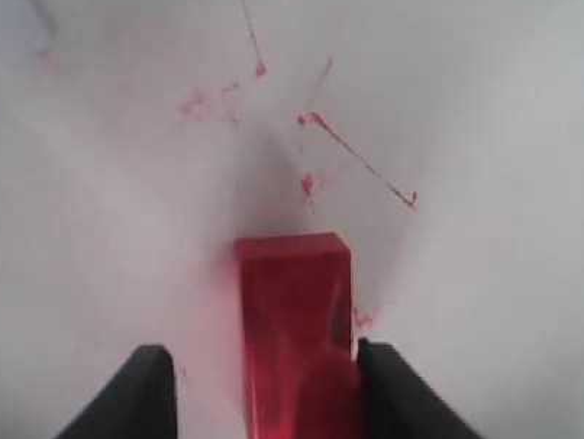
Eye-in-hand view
Input: Depth-wise, the spot at (571, 368) or the spot at (361, 406): which comes first?
Output: The spot at (361, 406)
Input: Let me know how far beyond the spot at (354, 97) the spot at (583, 302) sits along the viewing direction.
Output: 5.8 cm
Input: Give the depth of the spot at (29, 90) relative to the camera.
Output: 11.9 cm
Input: What's the 3D distance the spot at (583, 302) to the spot at (29, 90)?
Output: 16.9 cm
